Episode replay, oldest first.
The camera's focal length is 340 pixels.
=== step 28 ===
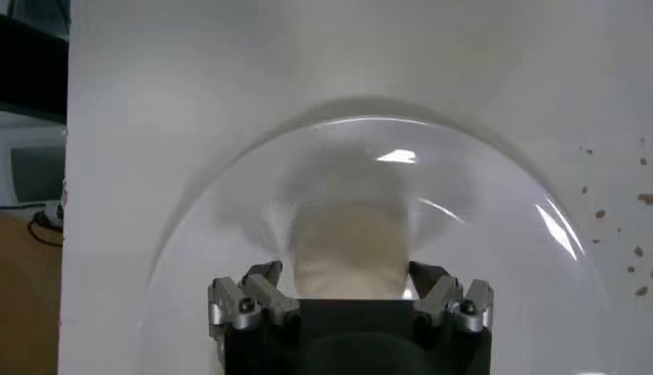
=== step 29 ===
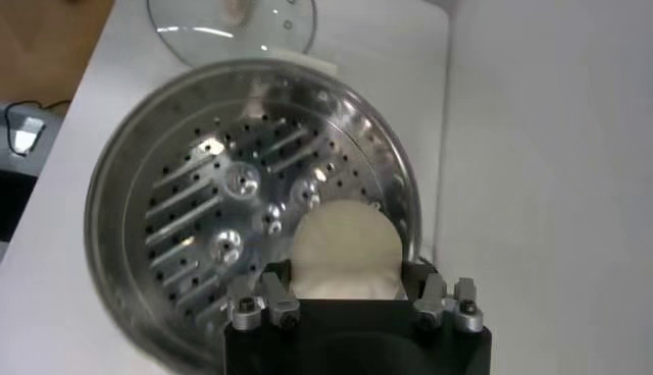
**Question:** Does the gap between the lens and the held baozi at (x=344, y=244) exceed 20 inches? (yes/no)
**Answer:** no

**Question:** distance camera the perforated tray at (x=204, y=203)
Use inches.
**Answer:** 14.1 inches

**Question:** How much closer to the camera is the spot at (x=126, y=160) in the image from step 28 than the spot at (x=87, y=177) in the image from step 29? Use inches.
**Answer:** 8.6 inches

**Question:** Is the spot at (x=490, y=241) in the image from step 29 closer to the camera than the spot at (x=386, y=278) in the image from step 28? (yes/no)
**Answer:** no

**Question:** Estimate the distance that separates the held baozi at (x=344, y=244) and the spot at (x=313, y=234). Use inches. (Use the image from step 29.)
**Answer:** 0.9 inches

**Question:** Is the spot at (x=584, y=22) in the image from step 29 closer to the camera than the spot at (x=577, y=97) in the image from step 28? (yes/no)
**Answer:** no

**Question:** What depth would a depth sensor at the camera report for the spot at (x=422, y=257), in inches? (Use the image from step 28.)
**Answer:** 9.5 inches

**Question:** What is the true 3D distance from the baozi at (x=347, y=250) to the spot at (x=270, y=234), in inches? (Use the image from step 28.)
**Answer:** 2.2 inches

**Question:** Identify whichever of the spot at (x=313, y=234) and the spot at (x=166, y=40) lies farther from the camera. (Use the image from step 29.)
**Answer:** the spot at (x=166, y=40)

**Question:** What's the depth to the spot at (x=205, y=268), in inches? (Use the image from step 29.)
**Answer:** 13.5 inches

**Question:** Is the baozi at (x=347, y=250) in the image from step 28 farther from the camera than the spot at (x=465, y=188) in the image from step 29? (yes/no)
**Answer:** no

